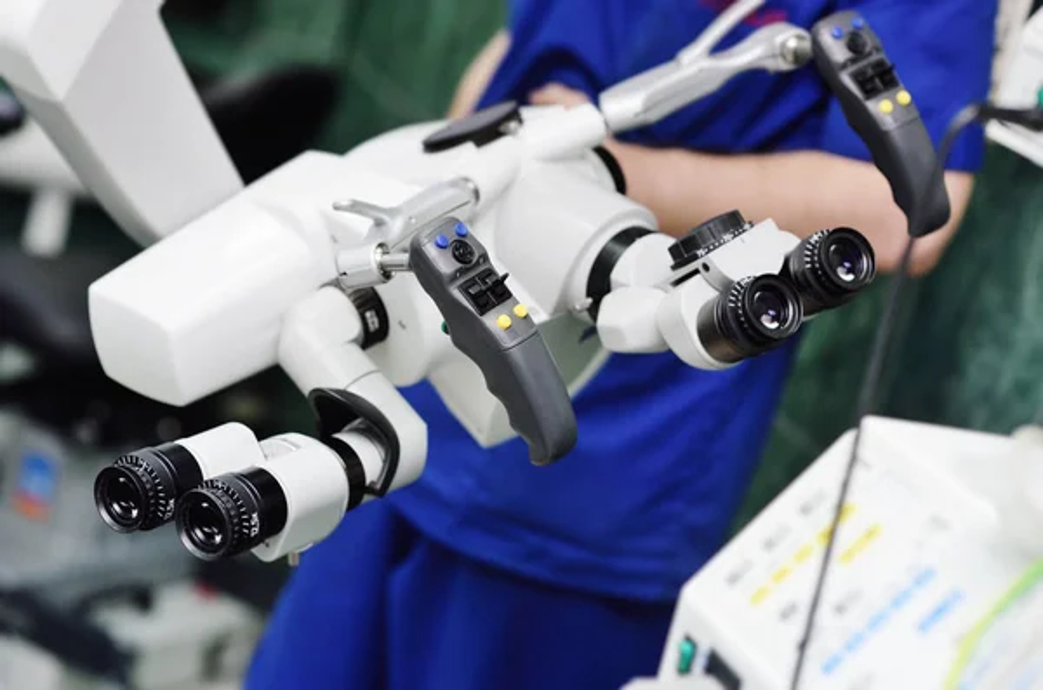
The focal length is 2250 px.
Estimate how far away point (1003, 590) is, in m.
1.703
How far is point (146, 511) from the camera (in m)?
1.398
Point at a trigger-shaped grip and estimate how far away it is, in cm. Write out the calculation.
Location: (496, 338)
Opposite edges: (430, 230), (567, 452)
Size in pixels = sqrt((567 - 430)^2 + (452 - 230)^2) = 261 px
Real size: about 16.0 cm
Depth = focal length * real size / size in pixels = 2250 * 16.0 / 261 = 137.9 cm
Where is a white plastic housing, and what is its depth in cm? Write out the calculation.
Location: (228, 282)
Opposite edges: (110, 376), (367, 171)
Size in pixels = sqrt((367 - 110)^2 + (376 - 171)^2) = 329 px
Real size: about 23.0 cm
Depth = focal length * real size / size in pixels = 2250 * 23.0 / 329 = 157.3 cm
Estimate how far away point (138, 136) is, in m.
1.645
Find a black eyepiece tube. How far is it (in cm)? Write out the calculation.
Location: (232, 515)
Opposite edges: (181, 536), (284, 494)
Size in pixels = sqrt((284 - 181)^2 + (536 - 494)^2) = 111 px
Real size: about 6.8 cm
Depth = focal length * real size / size in pixels = 2250 * 6.8 / 111 = 137.8 cm
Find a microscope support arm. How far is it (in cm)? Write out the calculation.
Location: (350, 379)
Opposite edges: (296, 305), (418, 477)
Size in pixels = sqrt((418 - 296)^2 + (477 - 305)^2) = 211 px
Real size: about 14.4 cm
Depth = focal length * real size / size in pixels = 2250 * 14.4 / 211 = 153.6 cm
